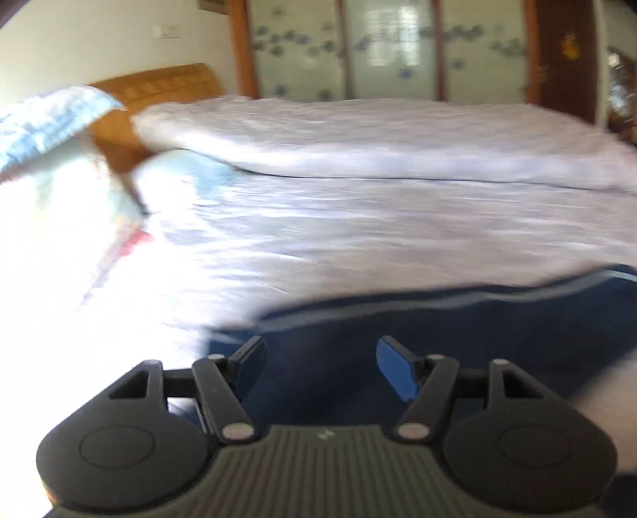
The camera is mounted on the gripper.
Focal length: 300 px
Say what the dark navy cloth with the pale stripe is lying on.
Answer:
The dark navy cloth is lying on the bed.
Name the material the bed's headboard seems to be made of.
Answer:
Wood
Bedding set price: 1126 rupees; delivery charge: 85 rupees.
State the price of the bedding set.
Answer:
The bedding set costs 1126 rupees.
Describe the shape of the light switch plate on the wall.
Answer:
Rectangular
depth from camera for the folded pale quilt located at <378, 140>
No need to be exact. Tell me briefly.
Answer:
The folded pale quilt located at <378, 140> appears at a camera distance of 74 centimeters.
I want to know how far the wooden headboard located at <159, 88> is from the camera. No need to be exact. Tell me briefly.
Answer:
The wooden headboard located at <159, 88> appears at a camera distance of 95 centimeters.
